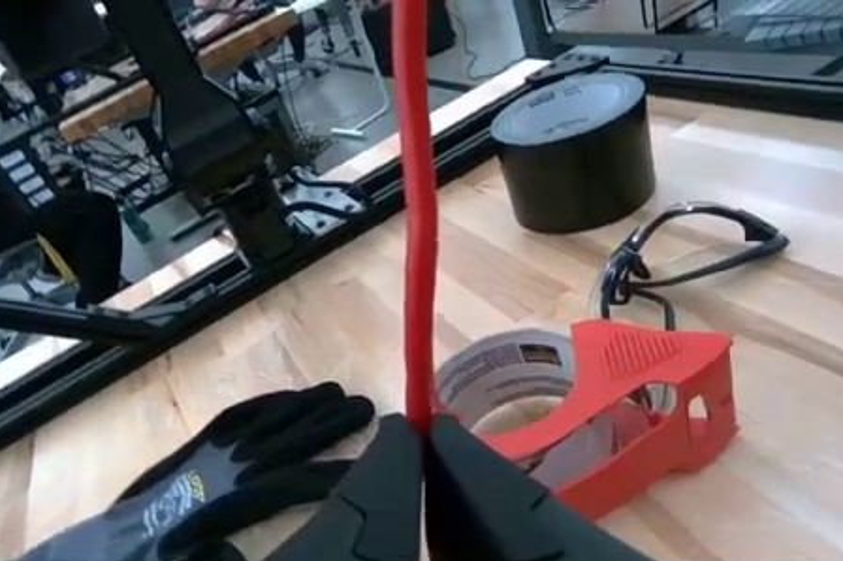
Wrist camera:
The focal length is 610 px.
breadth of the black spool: 9.9 centimetres.
